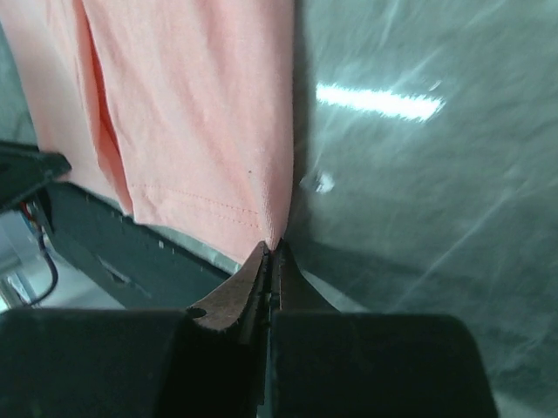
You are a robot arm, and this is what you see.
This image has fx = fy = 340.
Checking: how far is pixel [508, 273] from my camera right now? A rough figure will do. 9 cm, roughly.
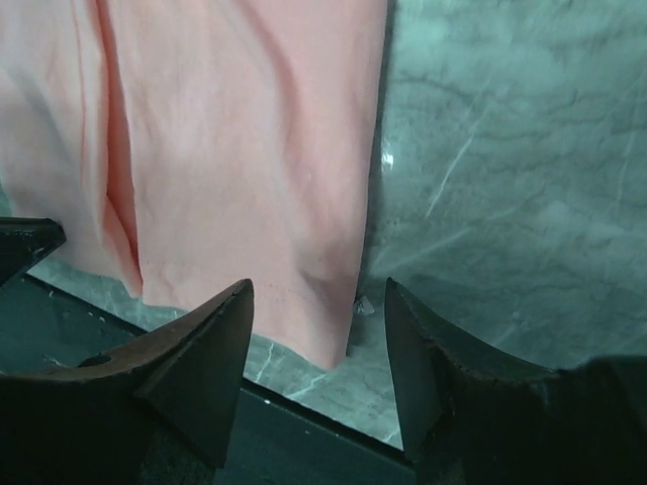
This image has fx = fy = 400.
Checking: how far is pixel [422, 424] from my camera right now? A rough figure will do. 8 cm, roughly.
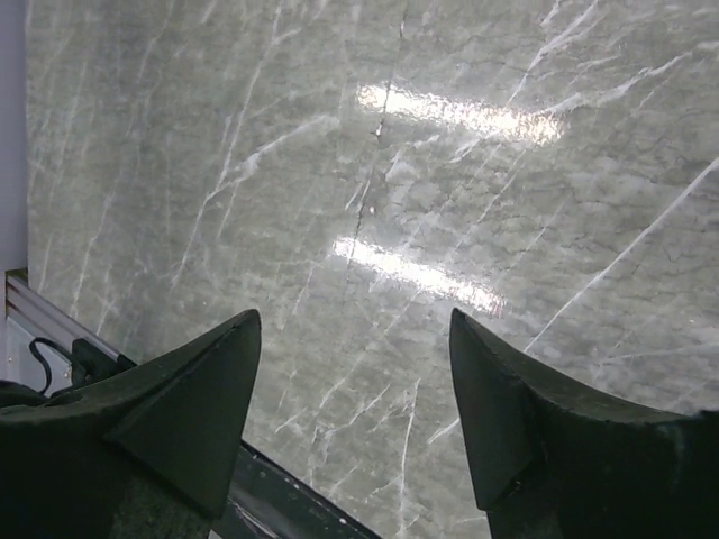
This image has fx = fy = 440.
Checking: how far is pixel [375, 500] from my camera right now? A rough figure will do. 36 cm, roughly.
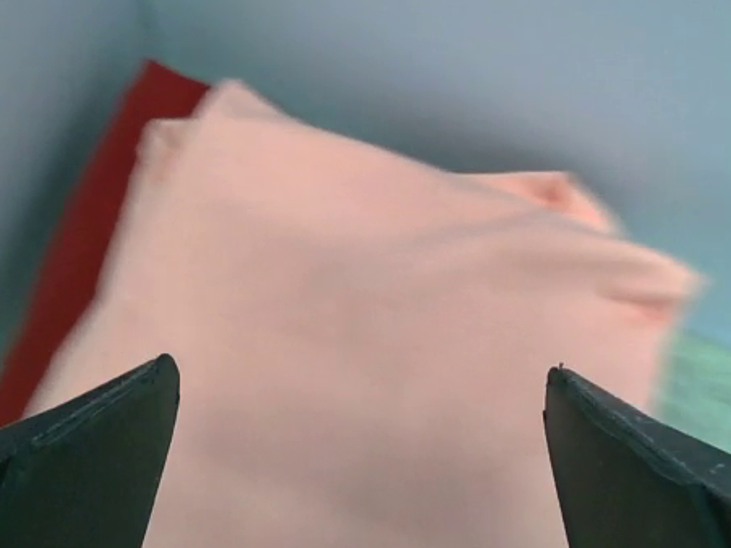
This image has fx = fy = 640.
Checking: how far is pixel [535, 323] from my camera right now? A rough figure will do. 29 cm, roughly.
